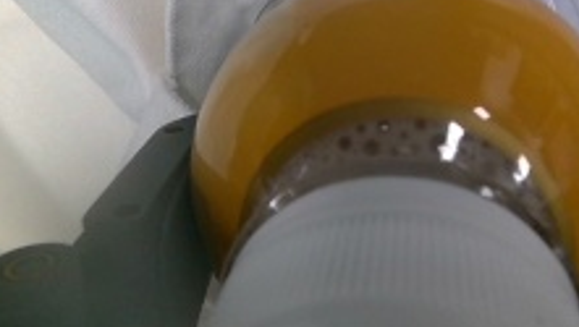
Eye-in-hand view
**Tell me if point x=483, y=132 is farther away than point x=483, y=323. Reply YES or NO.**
YES

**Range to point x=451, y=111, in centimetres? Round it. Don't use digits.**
seven centimetres

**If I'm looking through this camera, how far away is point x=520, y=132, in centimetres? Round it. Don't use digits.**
seven centimetres

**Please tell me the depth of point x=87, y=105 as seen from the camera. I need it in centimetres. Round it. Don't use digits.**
twenty-three centimetres

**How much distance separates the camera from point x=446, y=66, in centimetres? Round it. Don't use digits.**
seven centimetres

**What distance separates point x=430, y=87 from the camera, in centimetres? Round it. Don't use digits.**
seven centimetres

